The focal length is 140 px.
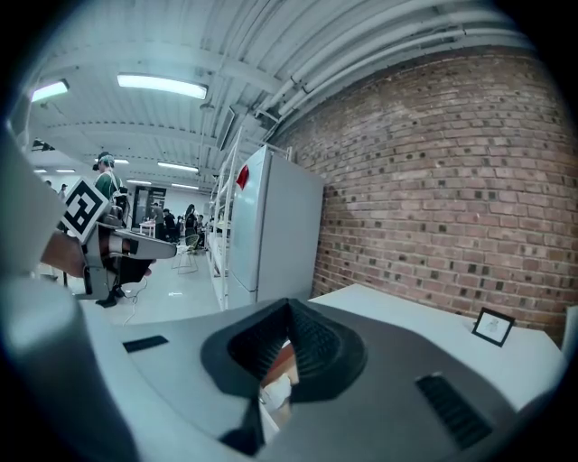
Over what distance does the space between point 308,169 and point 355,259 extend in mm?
987

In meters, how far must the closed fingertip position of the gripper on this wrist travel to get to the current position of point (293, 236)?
0.797

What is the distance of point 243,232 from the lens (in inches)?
33.07

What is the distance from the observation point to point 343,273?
92.5 centimetres

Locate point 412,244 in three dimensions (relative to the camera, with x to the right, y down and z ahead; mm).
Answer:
(673, 73, 591)

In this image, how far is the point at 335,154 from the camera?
1051 millimetres

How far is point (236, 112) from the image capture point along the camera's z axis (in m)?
1.543

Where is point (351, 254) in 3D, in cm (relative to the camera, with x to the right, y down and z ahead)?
(43.9, 16.3, 89.2)

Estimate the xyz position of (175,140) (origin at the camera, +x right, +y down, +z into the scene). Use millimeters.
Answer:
(-2793, -2259, 2397)

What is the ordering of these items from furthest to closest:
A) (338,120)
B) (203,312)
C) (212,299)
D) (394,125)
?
(212,299), (203,312), (338,120), (394,125)

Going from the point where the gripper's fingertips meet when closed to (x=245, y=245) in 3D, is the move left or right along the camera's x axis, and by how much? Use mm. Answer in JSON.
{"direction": "left", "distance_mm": 259}

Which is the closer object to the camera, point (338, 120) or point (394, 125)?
point (394, 125)

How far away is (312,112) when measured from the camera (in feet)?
4.361

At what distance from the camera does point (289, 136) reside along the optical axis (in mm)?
1686

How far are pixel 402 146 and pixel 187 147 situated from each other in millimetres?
4393

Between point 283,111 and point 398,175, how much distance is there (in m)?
1.562

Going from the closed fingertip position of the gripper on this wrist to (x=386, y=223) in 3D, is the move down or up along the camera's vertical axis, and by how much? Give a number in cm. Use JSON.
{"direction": "up", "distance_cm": 10.3}

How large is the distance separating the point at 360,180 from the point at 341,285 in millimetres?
776

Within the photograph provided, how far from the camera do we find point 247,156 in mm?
1446

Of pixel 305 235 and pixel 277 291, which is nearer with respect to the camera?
pixel 277 291

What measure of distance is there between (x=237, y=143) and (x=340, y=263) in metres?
1.386

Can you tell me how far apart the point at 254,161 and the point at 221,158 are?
142.44 inches

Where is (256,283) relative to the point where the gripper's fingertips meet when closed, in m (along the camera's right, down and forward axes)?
(-0.183, 0.251, 0.645)

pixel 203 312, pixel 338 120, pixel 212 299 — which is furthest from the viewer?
pixel 212 299

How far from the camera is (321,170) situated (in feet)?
3.838

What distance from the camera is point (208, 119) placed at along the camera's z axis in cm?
192.5

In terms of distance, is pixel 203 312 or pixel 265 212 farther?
pixel 203 312
